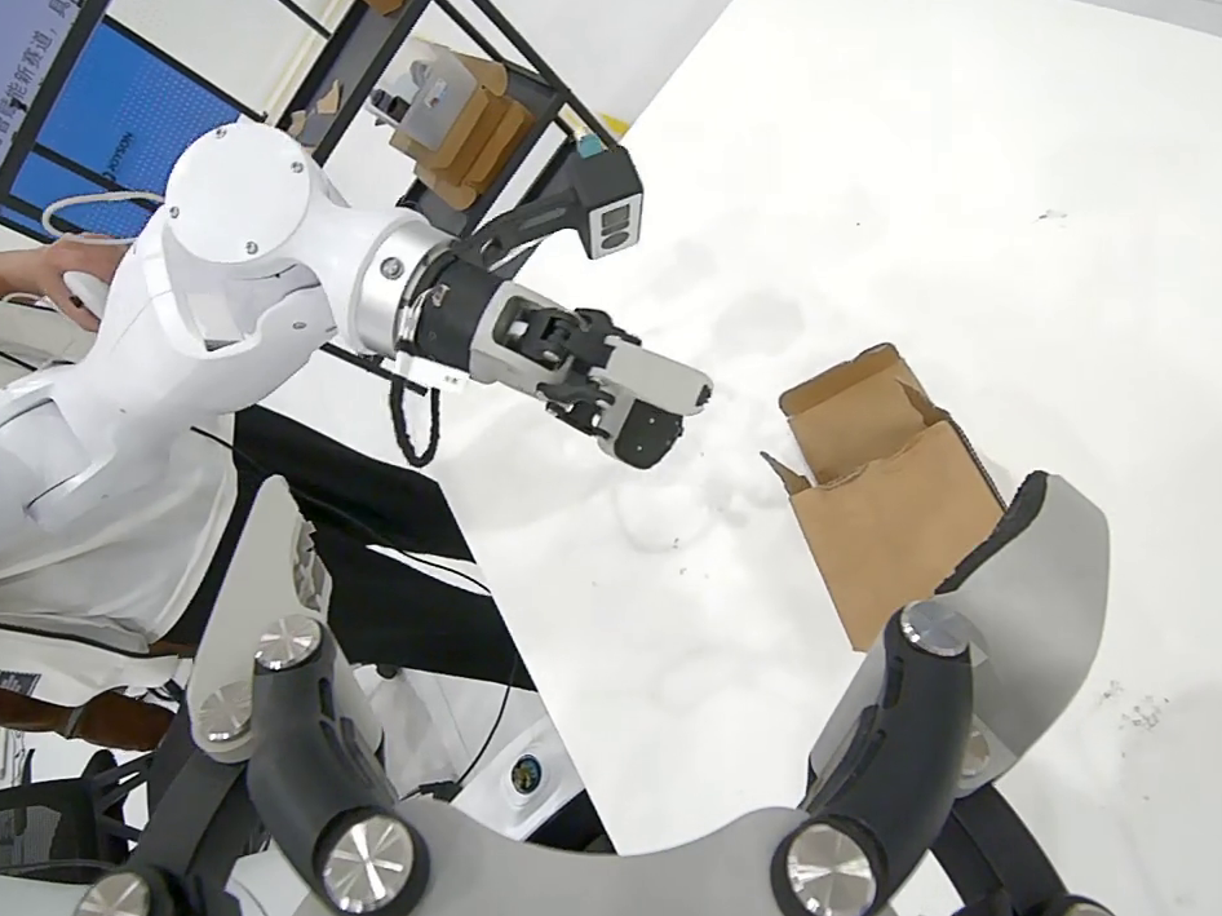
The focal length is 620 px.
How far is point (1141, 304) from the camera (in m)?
0.311
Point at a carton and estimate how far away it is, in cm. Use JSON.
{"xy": [884, 527], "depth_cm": 28.3}
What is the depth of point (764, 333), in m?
0.453
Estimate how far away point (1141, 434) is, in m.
0.295
